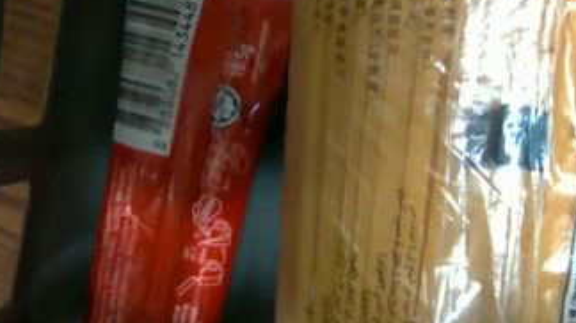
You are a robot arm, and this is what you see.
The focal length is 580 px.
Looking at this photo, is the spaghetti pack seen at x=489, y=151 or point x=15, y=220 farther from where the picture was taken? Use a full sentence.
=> In this photo, of the spaghetti pack seen at x=489, y=151 and point x=15, y=220, the more distant one is point x=15, y=220.
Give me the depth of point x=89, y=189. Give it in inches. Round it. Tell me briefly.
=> The distance from the camera to point x=89, y=189 is 5 inches.
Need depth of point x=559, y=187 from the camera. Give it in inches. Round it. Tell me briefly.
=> The distance between the lens and point x=559, y=187 is 3 inches.
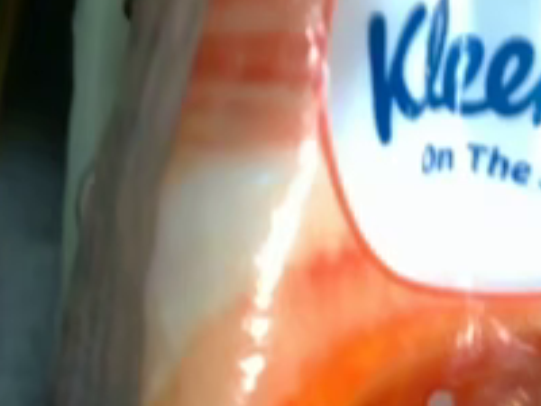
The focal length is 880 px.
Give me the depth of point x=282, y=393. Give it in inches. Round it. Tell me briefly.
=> The distance from the camera to point x=282, y=393 is 3 inches.
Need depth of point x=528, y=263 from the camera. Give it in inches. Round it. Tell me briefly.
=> The distance between the lens and point x=528, y=263 is 3 inches.
